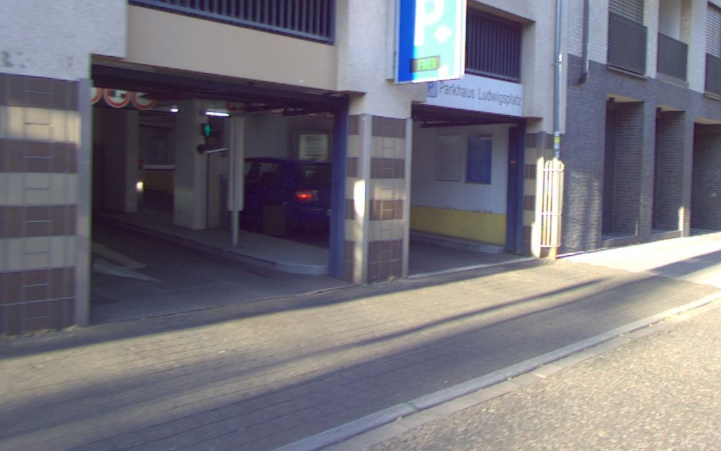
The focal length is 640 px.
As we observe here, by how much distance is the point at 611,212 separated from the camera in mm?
13465

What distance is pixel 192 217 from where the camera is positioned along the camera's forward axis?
11.5 m

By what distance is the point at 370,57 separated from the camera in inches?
301

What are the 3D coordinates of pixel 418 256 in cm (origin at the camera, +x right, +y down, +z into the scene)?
(94, 46, 1020)

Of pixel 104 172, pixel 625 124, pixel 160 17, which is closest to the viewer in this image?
pixel 160 17

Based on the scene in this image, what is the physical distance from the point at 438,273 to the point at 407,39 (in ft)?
9.82

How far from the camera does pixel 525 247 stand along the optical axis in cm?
1074

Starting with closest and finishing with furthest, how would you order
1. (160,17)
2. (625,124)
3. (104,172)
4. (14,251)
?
1. (14,251)
2. (160,17)
3. (625,124)
4. (104,172)

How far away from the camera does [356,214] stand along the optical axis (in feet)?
25.8

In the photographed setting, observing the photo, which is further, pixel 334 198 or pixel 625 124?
pixel 625 124

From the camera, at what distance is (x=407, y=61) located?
7622 millimetres

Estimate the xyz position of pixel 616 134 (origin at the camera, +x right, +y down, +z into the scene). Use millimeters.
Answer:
(5470, -1856, 13353)

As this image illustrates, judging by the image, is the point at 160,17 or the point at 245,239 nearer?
the point at 160,17

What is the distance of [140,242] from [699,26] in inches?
513

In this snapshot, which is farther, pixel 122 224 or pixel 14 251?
pixel 122 224

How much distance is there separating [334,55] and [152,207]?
9486 mm

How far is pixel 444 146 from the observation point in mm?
12282

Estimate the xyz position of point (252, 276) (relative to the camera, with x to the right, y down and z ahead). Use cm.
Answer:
(-134, 61, 817)

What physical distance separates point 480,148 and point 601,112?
2336 mm

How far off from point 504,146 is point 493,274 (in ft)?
11.1

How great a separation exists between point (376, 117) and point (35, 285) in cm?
408

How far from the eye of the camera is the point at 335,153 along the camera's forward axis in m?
8.17

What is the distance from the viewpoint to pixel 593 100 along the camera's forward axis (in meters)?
11.4
